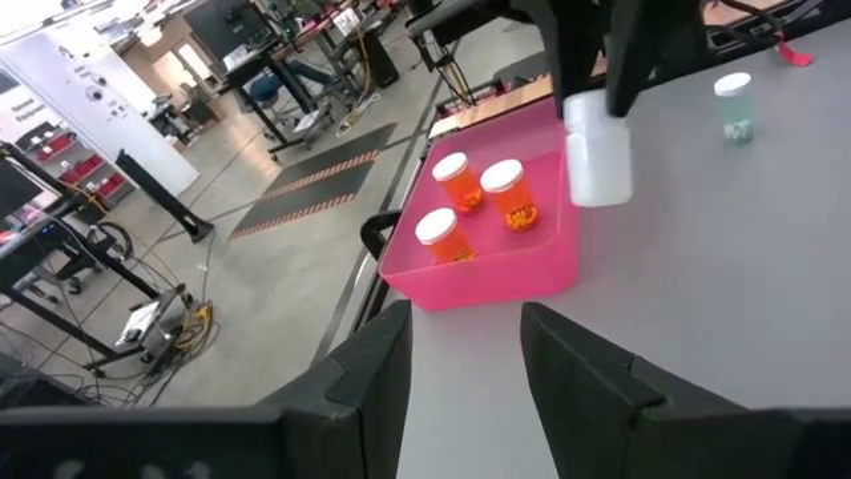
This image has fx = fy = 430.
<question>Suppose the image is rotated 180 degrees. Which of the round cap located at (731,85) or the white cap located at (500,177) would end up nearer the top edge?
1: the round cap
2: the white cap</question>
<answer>2</answer>
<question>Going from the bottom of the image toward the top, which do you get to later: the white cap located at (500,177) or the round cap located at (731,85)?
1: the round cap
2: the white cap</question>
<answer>1</answer>
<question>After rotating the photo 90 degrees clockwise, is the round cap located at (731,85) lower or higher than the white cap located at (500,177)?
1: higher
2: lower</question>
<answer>2</answer>
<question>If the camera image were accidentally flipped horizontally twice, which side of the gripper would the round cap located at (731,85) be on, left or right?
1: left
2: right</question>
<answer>2</answer>
